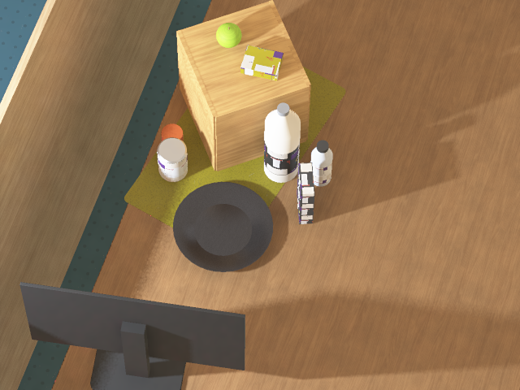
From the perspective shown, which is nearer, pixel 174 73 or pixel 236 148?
pixel 236 148

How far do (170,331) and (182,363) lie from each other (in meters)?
0.25

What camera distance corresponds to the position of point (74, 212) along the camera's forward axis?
6.25 metres

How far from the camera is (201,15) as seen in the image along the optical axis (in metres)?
6.78

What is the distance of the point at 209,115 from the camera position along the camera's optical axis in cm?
535.8

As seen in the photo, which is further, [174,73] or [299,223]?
[174,73]

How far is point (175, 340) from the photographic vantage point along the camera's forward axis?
5131 mm

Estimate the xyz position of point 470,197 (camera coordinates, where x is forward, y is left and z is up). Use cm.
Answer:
(553.4, -53.1, -0.7)

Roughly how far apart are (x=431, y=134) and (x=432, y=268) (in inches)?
14.90

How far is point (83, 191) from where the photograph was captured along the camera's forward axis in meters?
6.28

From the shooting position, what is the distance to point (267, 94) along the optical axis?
5334mm

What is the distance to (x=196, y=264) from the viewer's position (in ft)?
17.78

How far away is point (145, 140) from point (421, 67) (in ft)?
3.86

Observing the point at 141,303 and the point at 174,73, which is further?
the point at 174,73

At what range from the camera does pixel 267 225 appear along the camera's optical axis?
5474mm

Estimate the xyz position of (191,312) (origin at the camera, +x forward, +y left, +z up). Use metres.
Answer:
(4.967, 0.156, -0.266)

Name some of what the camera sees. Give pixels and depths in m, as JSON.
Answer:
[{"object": "bottle", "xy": [322, 163], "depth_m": 5.436}, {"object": "plate", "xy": [223, 227], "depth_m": 5.486}]

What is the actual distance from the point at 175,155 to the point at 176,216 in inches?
6.06
